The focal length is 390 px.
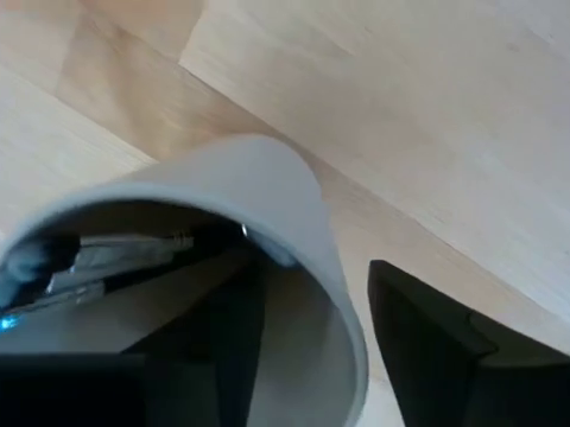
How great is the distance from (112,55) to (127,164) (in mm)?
53

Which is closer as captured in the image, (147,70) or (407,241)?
(147,70)

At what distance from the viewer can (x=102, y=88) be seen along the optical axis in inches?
7.27

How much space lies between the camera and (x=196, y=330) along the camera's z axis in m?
0.066

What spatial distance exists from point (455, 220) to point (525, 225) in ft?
0.112

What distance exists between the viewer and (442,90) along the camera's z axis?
0.170 meters

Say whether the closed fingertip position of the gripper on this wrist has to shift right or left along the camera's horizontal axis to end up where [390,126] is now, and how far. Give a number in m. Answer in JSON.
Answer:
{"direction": "right", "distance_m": 0.038}

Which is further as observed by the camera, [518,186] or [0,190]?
[0,190]

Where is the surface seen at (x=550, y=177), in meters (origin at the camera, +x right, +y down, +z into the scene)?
(0.125, -0.017, 0.180)

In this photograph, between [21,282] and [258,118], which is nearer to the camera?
[21,282]

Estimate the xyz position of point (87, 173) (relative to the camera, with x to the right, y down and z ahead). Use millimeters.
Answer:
(-105, -21, 203)

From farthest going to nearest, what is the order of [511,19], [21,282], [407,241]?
[407,241]
[511,19]
[21,282]

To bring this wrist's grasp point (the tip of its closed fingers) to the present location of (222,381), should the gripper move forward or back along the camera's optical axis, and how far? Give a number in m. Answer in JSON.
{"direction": "back", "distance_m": 0.046}

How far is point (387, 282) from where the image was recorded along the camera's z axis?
0.089 metres

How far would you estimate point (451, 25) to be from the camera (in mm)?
160

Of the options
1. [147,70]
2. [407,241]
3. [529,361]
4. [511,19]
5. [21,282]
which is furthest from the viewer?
[407,241]

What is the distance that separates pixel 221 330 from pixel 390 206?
0.142m

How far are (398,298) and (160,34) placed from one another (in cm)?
15.6

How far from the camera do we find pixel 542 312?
0.684 ft

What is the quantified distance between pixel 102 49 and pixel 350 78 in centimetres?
11.6

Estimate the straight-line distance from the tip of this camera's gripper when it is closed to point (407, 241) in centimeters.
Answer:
10.5

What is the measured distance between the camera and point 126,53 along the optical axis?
0.582ft

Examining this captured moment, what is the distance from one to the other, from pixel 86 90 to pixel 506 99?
195 mm

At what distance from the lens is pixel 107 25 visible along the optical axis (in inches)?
6.82

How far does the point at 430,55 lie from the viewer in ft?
0.541

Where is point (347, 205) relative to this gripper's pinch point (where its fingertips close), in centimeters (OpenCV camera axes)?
(2.1, -2.2, 8.7)

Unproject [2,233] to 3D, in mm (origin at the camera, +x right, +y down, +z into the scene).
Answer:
(-166, 12, 224)
